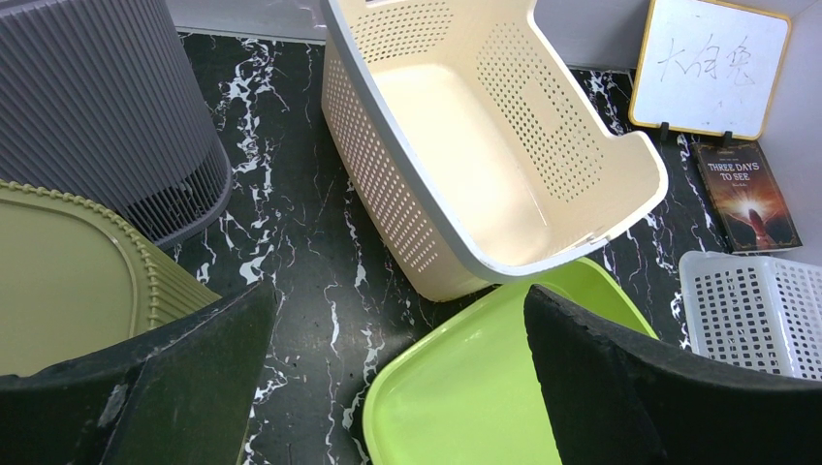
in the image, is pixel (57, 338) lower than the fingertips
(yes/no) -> Yes
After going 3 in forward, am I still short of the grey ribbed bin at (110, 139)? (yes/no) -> Yes
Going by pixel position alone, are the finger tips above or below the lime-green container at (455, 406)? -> Above
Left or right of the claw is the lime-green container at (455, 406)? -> Right
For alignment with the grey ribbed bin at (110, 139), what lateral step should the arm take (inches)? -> Left 8.3 in
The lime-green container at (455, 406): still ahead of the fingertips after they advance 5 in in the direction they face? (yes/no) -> No
